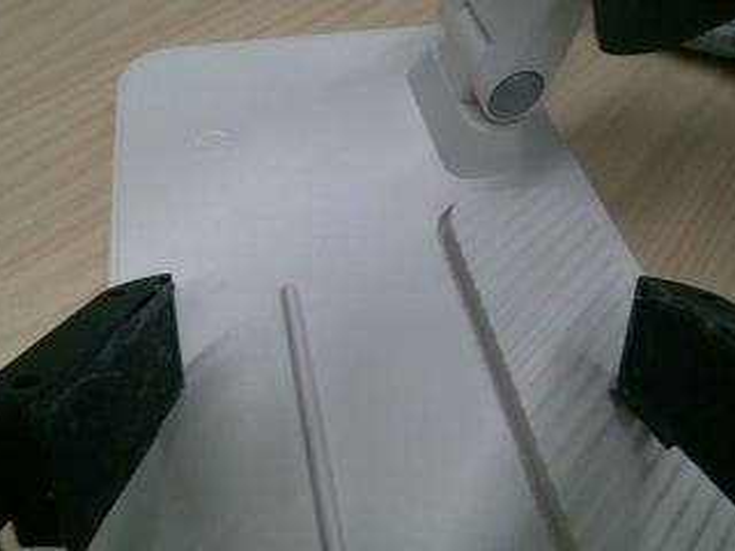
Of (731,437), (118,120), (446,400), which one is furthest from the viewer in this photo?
(118,120)

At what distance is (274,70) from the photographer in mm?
169

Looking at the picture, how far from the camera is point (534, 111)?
17.0cm

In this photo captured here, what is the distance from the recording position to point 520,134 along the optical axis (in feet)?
0.52

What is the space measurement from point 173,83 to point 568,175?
130mm

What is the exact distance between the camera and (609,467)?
0.09 meters

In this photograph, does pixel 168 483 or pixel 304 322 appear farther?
pixel 304 322

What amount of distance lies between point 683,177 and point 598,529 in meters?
0.12

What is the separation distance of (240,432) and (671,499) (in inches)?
3.15

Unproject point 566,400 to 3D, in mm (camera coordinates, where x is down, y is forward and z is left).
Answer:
(28, 112, -44)

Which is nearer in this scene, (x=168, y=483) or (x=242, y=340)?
(x=168, y=483)

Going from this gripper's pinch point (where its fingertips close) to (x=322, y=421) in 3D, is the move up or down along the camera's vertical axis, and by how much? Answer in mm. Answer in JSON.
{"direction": "down", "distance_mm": 25}

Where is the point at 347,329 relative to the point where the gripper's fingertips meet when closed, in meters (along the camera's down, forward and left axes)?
(0.006, 0.007, 0.013)

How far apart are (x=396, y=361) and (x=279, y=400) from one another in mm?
28

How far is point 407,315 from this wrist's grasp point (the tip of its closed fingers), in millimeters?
11

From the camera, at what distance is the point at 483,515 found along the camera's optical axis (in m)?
0.10

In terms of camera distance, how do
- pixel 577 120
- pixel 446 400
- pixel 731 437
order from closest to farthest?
pixel 731 437 → pixel 446 400 → pixel 577 120

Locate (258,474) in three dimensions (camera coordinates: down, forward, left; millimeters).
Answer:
(37, 92, 20)

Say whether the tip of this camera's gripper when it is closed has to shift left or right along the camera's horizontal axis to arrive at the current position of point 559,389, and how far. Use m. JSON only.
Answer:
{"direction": "right", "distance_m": 0.036}

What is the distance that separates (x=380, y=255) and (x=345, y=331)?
24mm

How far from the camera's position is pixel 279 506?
9.7cm

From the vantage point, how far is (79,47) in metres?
0.17

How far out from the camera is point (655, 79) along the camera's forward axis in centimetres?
19.1

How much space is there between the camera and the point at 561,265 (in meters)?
0.13

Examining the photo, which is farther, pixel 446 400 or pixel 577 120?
pixel 577 120

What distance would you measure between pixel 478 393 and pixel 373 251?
0.04 meters

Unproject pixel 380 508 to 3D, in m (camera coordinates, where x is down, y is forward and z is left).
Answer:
(0.047, 0.100, -0.003)
